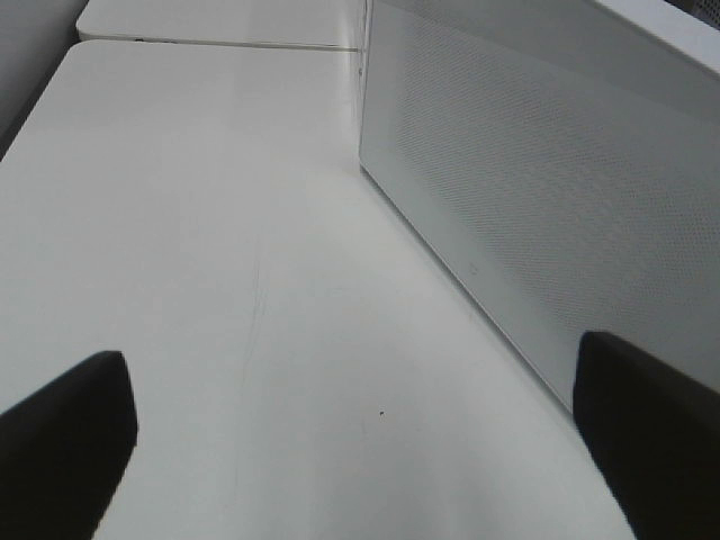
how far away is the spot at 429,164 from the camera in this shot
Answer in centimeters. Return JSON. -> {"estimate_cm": 41}
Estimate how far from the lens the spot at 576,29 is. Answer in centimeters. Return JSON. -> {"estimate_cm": 25}
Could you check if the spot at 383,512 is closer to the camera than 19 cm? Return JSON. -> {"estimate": false}
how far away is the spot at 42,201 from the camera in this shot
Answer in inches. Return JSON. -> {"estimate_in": 18}
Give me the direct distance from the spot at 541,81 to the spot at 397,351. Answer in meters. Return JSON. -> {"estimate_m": 0.20}
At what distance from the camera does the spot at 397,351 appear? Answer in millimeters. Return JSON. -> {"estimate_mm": 382}
